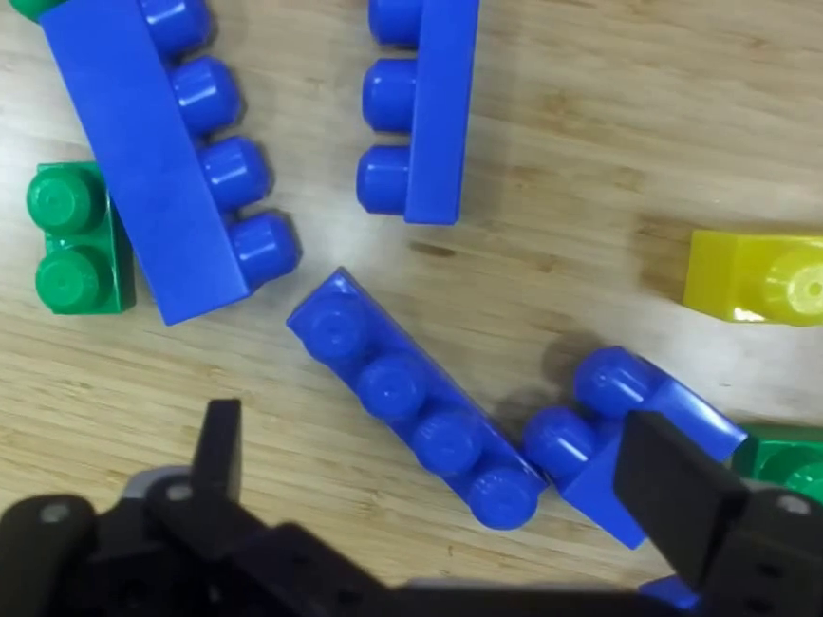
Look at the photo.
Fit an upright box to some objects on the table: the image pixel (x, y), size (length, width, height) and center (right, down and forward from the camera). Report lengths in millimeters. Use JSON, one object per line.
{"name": "blue toy block", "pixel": [339, 325], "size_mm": [119, 31, 40], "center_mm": [2, 36, 284]}
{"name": "green toy block", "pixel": [86, 268], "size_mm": [59, 34, 39], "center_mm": [-133, -28, 271]}

